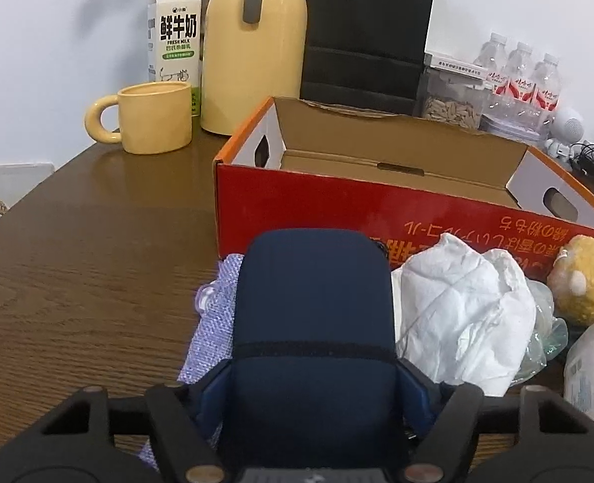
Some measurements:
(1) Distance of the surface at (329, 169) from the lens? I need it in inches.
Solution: 16.2
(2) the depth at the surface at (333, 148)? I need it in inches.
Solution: 17.0
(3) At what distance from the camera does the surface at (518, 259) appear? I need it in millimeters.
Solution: 230
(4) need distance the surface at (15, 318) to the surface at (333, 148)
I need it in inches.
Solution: 14.4
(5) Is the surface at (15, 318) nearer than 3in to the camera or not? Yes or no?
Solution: No.
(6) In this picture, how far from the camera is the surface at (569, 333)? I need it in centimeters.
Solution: 19.5
